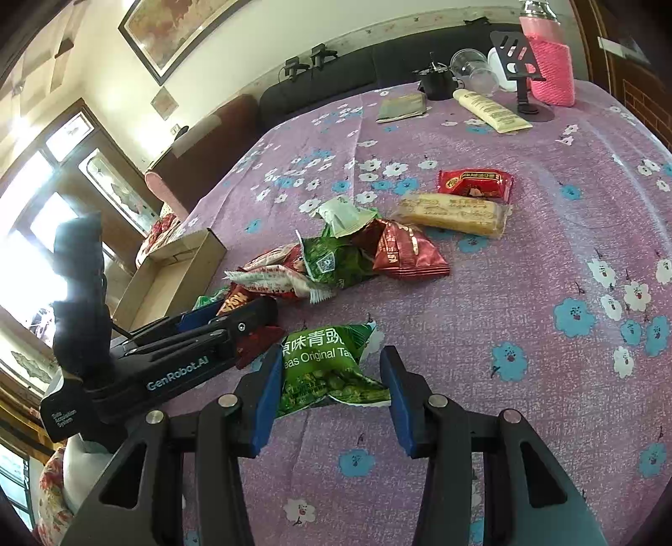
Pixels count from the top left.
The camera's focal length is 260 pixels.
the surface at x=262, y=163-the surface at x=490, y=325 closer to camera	surface at x=490, y=325
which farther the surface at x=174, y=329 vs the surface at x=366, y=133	surface at x=366, y=133
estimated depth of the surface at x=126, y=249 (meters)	2.252
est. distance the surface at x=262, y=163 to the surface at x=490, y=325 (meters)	0.485
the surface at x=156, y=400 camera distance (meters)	0.085
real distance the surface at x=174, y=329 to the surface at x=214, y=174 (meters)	1.414
